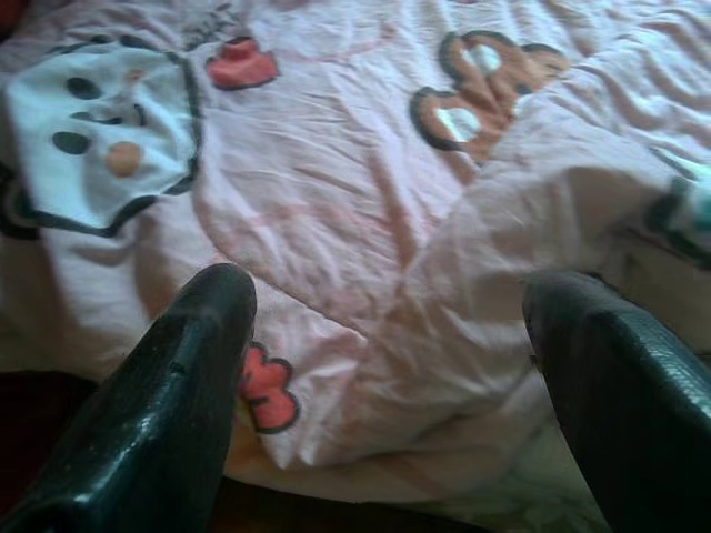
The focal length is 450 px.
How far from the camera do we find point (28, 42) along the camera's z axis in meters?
0.406

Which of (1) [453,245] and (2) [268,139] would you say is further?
(2) [268,139]

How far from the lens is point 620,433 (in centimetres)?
6.7

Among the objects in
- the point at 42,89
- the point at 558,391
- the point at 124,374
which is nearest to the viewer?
the point at 124,374

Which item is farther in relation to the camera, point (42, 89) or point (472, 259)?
point (42, 89)

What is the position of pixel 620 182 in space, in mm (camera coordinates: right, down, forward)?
(130, -41, 220)

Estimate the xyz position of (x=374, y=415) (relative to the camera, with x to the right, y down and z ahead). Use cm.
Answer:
(1.0, 7.8, 23.7)

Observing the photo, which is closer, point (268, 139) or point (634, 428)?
point (634, 428)

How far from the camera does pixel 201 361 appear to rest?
0.067m

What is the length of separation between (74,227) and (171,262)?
0.228 ft

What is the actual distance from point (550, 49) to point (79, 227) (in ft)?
1.416

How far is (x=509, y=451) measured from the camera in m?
0.247

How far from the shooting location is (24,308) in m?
0.307

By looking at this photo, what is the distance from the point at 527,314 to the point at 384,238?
205mm

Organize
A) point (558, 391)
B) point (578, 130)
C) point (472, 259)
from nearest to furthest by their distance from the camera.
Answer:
point (558, 391)
point (472, 259)
point (578, 130)

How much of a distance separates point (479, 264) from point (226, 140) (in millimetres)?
221

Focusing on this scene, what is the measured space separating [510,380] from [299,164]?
208 millimetres

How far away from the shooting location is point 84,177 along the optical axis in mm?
308

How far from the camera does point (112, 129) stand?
33.1 cm

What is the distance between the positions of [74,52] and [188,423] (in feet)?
1.365

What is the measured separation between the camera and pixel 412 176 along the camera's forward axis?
335 millimetres

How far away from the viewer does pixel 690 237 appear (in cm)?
22.7

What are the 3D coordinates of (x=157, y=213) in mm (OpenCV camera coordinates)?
(-134, -36, 305)
